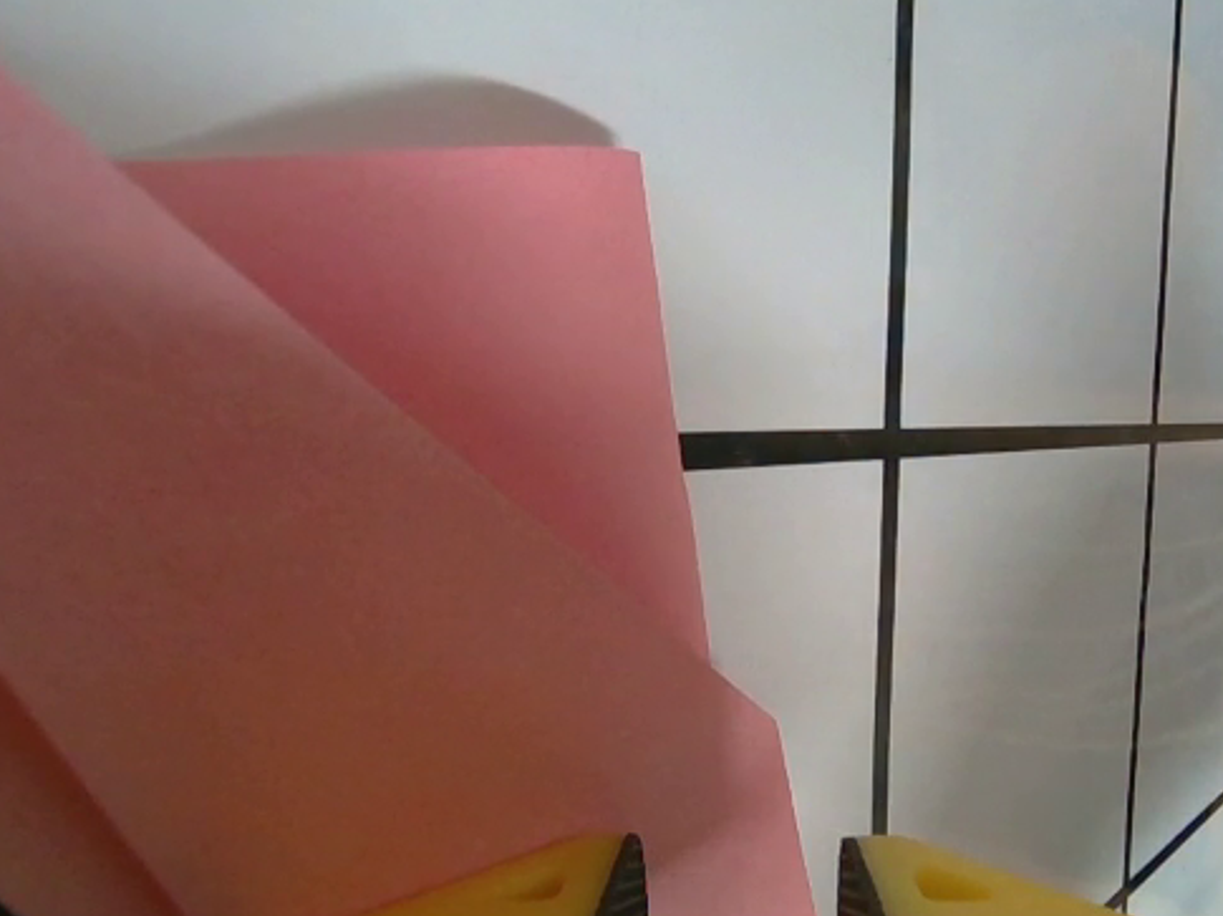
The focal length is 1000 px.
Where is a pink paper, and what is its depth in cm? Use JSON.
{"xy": [324, 675], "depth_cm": 7.0}
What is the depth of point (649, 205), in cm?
9.7
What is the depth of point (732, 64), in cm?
10.4
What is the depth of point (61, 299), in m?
0.057
